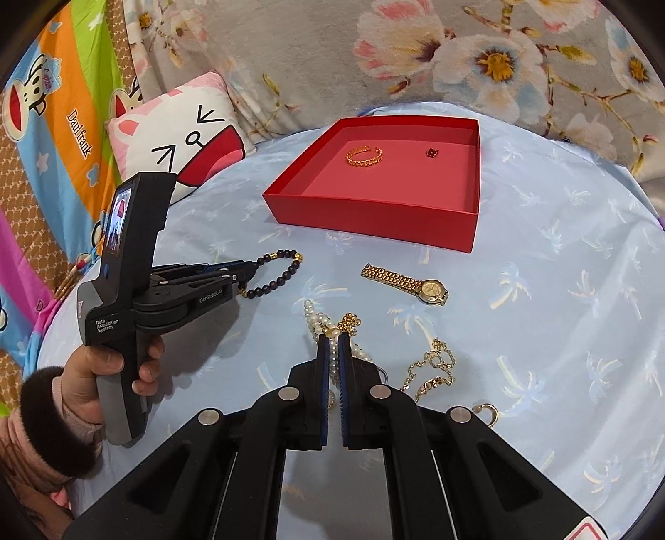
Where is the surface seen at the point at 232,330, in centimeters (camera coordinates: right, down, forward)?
(-9.3, 4.6, 22.0)

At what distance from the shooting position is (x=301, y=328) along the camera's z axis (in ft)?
0.68

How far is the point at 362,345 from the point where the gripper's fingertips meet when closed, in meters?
0.06

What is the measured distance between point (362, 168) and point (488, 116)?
0.28 metres

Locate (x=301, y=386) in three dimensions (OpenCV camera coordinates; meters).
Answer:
(-0.011, 0.037, 0.083)

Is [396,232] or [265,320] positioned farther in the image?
[396,232]

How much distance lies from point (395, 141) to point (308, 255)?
10.87 inches

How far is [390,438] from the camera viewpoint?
60mm

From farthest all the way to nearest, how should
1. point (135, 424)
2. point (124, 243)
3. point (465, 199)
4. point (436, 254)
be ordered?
1. point (465, 199)
2. point (436, 254)
3. point (135, 424)
4. point (124, 243)

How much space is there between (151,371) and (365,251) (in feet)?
0.73

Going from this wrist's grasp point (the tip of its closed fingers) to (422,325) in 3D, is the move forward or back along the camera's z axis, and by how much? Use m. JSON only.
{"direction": "forward", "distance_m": 0.056}

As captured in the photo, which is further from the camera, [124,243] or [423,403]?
[423,403]

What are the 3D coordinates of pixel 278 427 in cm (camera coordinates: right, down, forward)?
(-1.6, 4.2, 6.3)

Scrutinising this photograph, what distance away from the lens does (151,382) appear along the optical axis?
15.8cm

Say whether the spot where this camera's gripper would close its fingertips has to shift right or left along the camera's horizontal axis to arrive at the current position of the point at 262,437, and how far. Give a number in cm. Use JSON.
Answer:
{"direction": "left", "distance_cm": 2.0}

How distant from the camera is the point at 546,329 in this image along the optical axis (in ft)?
0.49

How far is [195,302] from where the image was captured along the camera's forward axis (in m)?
0.15

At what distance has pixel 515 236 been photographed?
0.723 ft

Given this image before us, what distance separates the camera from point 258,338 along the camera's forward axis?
0.685ft

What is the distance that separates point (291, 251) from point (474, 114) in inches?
15.58

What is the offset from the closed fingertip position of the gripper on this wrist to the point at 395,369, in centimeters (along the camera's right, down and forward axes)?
(4.1, 2.6, 3.8)

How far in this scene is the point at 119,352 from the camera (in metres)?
0.13

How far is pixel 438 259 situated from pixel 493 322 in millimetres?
81

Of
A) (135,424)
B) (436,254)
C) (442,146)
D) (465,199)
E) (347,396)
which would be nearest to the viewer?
(347,396)

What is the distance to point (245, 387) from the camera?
17.8cm

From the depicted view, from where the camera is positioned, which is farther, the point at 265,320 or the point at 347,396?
the point at 265,320

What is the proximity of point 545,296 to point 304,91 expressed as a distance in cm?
57.5
